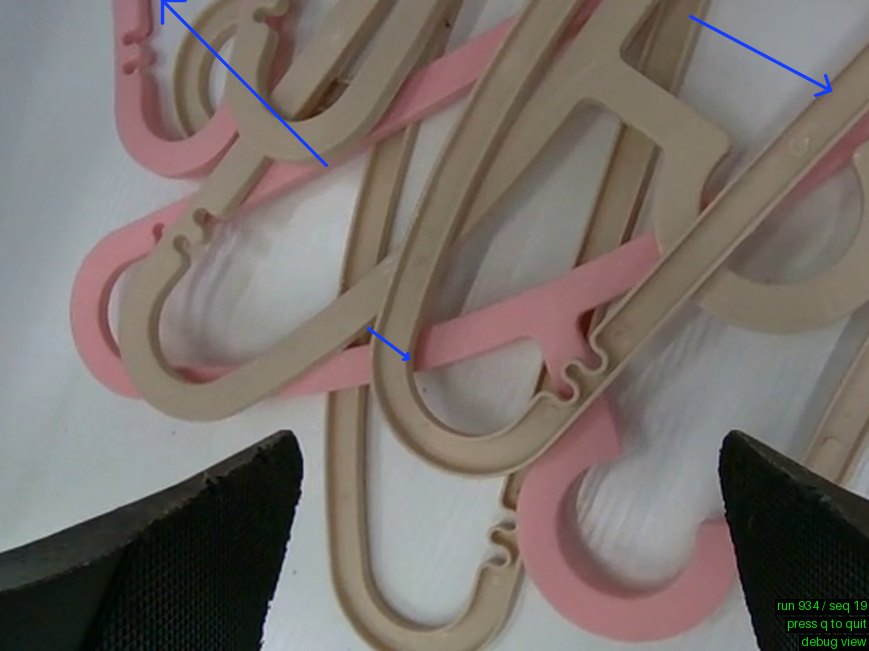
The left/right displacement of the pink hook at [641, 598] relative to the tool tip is 45 mm right.
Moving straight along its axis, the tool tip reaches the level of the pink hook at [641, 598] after 10 mm.
